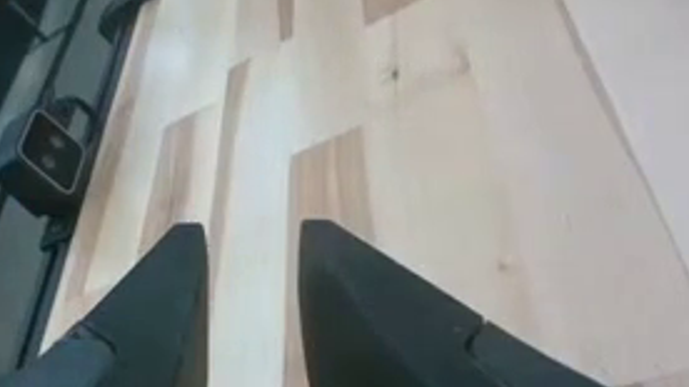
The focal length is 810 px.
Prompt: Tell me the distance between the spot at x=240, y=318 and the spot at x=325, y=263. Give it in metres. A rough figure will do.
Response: 0.25 metres

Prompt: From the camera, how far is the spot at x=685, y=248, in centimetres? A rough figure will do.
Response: 26 centimetres

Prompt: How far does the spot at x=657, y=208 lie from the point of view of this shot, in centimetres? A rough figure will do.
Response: 28 centimetres

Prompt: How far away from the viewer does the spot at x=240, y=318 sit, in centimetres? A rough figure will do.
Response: 34 centimetres

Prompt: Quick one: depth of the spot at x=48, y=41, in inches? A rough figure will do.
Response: 128 inches

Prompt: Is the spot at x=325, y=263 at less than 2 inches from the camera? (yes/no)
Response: no

